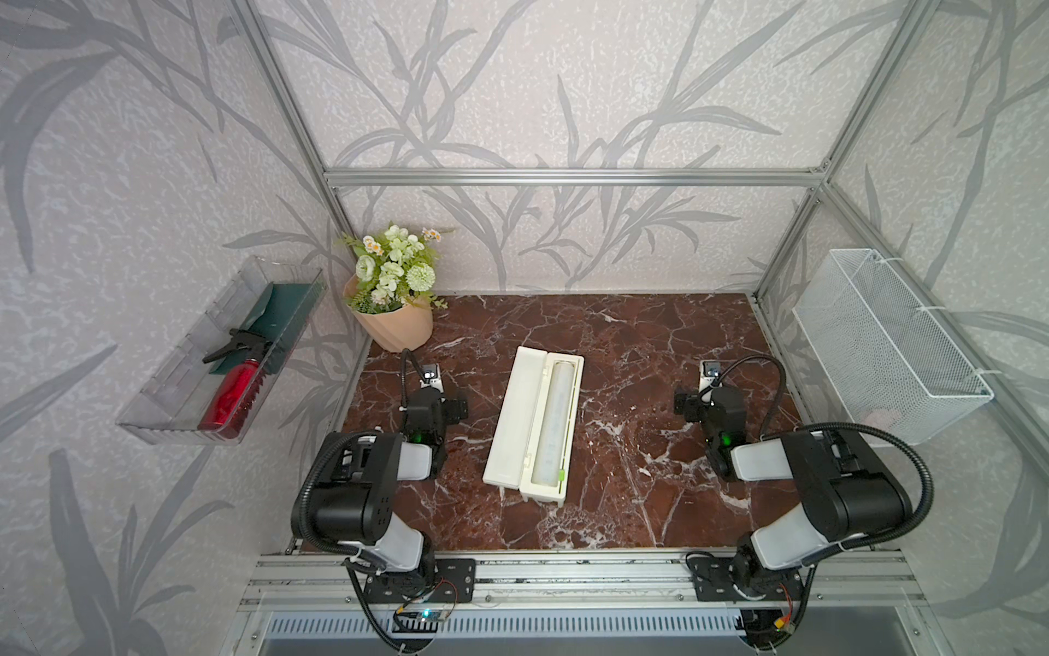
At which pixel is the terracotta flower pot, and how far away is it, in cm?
(411, 324), 96.0 cm
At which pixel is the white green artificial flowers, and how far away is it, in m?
(410, 258), 0.884 m
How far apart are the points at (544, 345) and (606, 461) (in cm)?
35.6
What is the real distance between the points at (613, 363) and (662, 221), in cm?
40.5
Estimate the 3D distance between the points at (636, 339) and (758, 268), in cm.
44.2
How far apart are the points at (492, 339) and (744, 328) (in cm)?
71.9
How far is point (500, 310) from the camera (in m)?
1.206
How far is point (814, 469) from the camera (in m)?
0.488
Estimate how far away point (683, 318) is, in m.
1.172
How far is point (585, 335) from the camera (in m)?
1.136
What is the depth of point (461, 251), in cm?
115.9
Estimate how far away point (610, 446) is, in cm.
92.4
